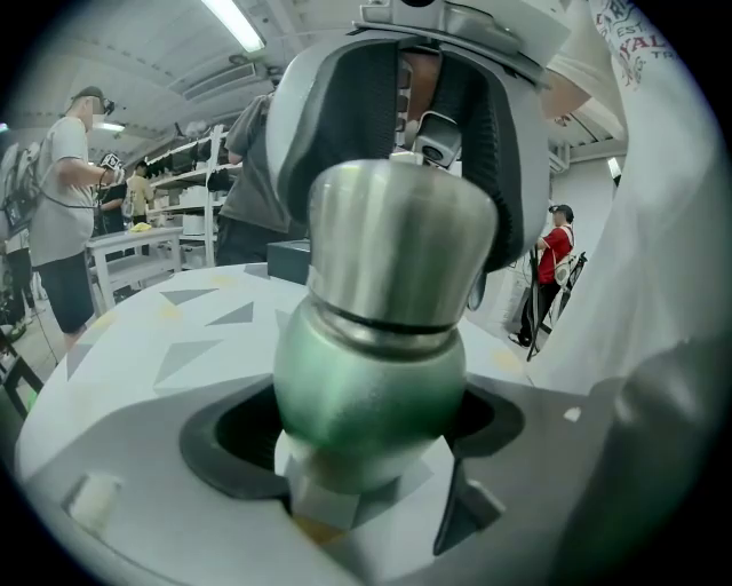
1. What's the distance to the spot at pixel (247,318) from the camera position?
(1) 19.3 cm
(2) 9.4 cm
1
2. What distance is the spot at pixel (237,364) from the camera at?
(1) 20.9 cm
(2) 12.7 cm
2
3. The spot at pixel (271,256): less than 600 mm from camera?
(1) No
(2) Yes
2
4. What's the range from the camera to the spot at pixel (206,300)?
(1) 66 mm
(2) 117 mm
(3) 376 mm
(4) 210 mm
4
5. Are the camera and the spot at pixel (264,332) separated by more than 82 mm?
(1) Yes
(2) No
1
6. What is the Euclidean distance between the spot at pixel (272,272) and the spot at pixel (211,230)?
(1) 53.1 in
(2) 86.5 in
2
